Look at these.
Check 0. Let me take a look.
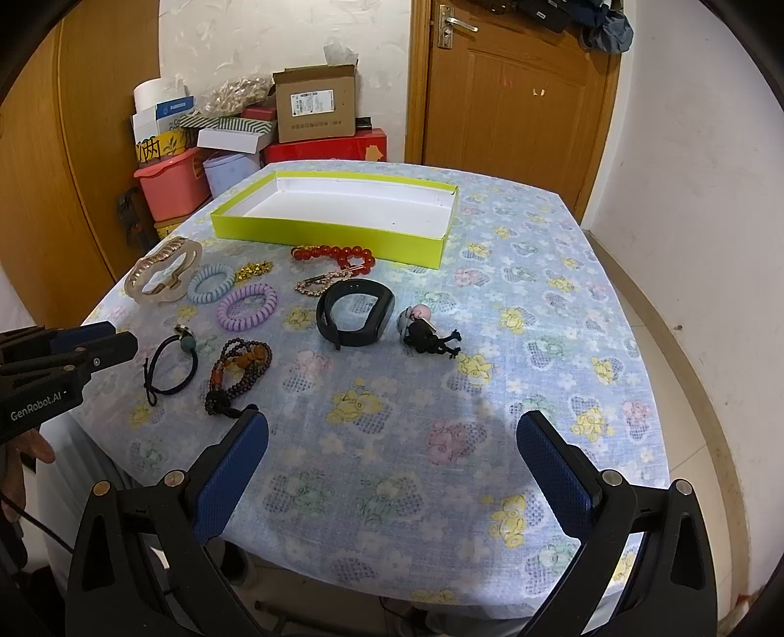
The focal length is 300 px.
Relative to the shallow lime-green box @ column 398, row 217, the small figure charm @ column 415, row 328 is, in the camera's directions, 7mm to the right, 134mm down and 140mm back.
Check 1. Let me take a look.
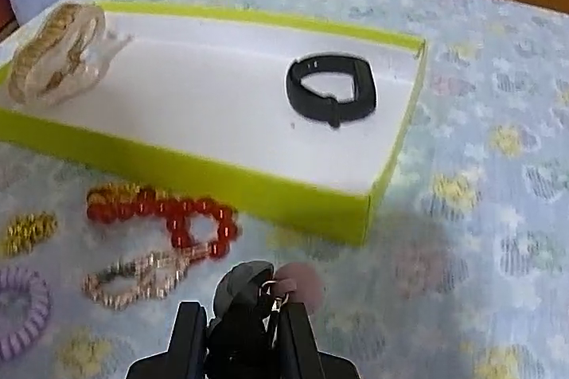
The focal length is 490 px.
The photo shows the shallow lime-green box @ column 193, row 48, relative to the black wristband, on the left.
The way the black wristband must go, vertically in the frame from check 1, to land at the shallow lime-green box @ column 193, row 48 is up.
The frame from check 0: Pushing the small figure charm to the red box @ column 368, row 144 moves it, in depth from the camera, farther
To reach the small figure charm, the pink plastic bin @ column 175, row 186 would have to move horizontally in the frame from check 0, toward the right.
